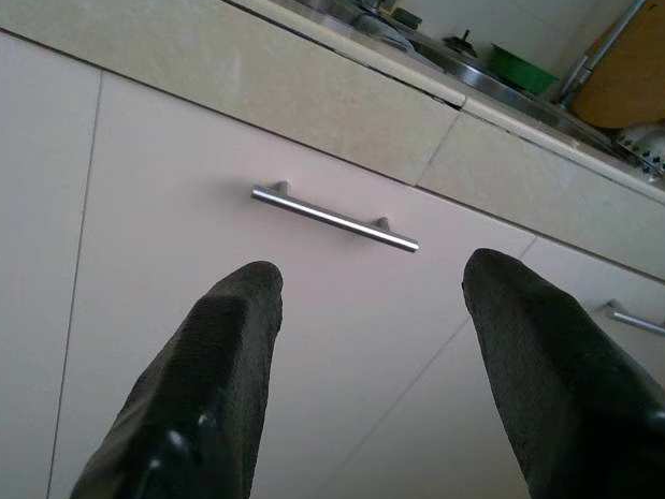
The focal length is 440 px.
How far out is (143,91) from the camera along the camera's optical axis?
12.09 inches

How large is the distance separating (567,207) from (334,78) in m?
0.25

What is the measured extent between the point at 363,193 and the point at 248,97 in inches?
4.83

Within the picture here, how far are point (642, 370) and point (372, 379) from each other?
503 mm

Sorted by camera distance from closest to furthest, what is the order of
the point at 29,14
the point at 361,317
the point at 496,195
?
the point at 29,14
the point at 496,195
the point at 361,317

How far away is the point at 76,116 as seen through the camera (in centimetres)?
31.6

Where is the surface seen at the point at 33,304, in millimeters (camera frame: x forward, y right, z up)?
(430, -294, -54)

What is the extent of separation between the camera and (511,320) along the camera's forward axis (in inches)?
3.10

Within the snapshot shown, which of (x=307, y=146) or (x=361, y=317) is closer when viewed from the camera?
(x=307, y=146)

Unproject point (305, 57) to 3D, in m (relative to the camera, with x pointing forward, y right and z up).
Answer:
(0.297, -0.019, 0.132)

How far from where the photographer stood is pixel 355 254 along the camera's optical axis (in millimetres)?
412

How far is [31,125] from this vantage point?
1.045ft

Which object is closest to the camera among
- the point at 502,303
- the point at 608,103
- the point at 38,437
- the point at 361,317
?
the point at 502,303

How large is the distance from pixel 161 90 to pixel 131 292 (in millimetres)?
210

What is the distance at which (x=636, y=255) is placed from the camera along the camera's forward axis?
44.7cm

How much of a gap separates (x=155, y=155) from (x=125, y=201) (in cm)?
5.4

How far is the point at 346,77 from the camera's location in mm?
308

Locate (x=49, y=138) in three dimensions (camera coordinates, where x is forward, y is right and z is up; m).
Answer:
(0.326, -0.212, 0.083)

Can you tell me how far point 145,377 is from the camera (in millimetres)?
62

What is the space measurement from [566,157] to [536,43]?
2.142 ft

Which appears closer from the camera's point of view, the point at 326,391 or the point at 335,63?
the point at 335,63

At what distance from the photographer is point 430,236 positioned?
16.05 inches

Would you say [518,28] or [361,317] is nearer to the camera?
[361,317]
